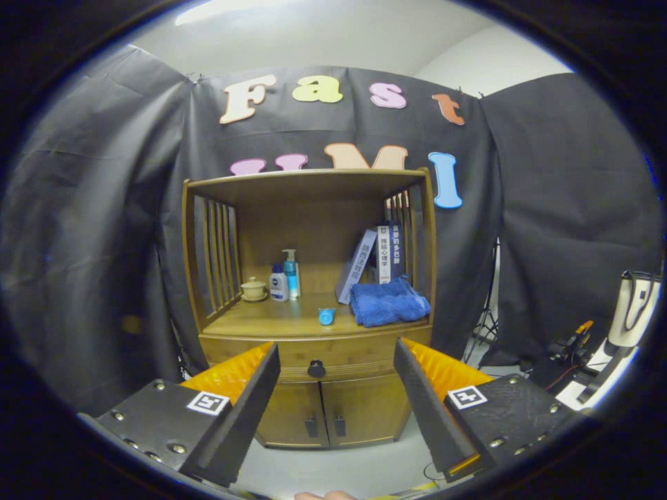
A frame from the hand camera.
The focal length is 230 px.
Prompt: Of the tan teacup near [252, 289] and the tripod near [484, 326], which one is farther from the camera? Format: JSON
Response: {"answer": "tripod"}

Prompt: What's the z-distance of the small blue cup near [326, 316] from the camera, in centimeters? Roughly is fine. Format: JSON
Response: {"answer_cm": 50}

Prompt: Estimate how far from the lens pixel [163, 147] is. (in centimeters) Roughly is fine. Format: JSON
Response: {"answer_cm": 66}

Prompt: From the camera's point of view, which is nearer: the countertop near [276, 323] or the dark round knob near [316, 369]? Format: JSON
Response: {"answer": "dark round knob"}

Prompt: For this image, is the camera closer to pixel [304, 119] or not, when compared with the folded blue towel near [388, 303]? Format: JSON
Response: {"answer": false}

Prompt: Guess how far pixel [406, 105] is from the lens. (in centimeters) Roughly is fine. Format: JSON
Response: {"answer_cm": 90}

